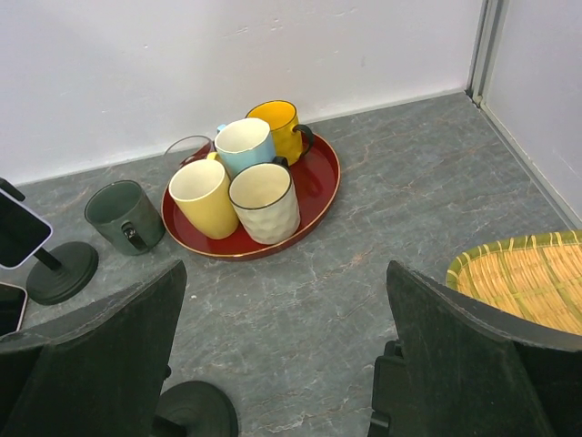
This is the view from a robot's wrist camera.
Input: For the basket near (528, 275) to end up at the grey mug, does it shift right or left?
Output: Left.
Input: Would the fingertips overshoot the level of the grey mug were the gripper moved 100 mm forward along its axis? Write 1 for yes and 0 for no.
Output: 0
